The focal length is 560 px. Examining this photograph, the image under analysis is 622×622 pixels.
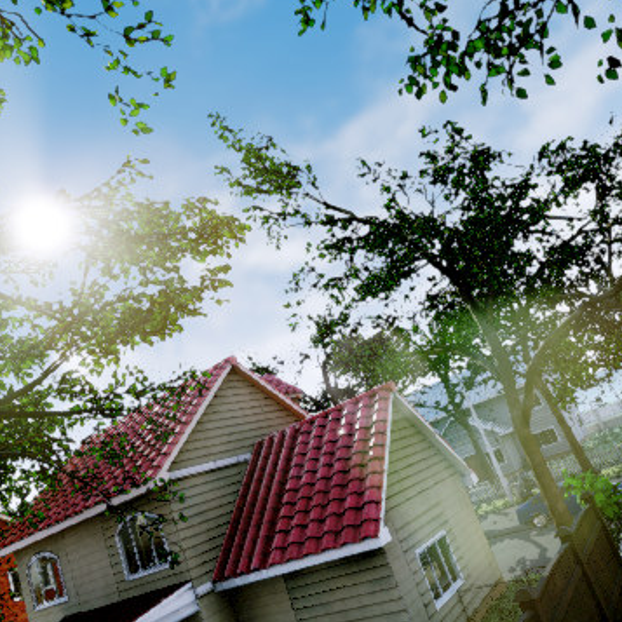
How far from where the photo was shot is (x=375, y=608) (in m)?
12.2

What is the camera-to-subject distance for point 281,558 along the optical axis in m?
13.1

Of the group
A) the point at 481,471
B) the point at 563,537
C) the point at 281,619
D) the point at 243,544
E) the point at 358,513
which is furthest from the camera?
the point at 481,471

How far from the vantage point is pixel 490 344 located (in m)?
16.0

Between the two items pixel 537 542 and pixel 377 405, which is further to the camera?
pixel 537 542

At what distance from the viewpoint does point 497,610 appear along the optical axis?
14.4m

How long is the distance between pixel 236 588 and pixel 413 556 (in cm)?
489

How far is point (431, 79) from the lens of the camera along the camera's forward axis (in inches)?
268

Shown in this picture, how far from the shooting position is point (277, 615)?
13.6 meters

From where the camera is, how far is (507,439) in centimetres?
4366

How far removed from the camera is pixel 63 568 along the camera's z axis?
16.7 meters

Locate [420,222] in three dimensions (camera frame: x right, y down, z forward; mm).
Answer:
(2667, -2095, 13750)

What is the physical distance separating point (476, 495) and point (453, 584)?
2764cm

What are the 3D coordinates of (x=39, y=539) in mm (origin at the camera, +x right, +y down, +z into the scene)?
(-8360, 7082, 16633)

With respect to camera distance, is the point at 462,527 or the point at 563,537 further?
the point at 462,527

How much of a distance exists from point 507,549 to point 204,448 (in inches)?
512

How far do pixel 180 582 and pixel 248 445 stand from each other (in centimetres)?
481

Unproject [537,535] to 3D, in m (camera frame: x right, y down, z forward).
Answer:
(9.02, 9.04, 21.81)

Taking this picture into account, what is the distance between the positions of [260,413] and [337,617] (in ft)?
25.1

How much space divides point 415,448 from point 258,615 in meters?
6.11

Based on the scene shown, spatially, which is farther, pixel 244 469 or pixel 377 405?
pixel 244 469

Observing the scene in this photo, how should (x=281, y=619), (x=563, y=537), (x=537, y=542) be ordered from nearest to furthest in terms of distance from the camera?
(x=563, y=537) < (x=281, y=619) < (x=537, y=542)

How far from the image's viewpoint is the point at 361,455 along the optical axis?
1397 centimetres
